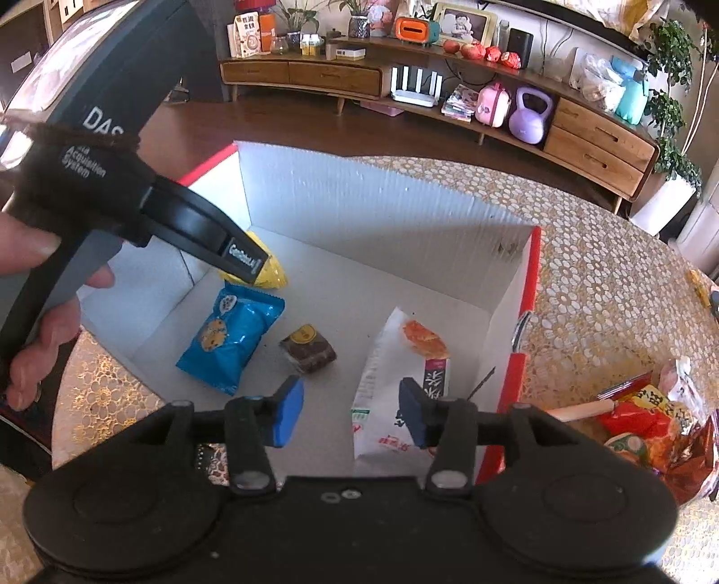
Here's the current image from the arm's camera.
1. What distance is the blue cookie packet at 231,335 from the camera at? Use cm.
Roughly 22.9 centimetres.
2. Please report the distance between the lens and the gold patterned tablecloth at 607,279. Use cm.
That's 32.6 centimetres.
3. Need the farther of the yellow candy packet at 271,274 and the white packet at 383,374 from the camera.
I'd go with the yellow candy packet.
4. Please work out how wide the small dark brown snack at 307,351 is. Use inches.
Close to 1.2 inches.
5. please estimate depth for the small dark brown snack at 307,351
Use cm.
Maybe 23.5 centimetres.
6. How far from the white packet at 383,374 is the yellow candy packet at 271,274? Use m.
I'd say 0.133 metres.
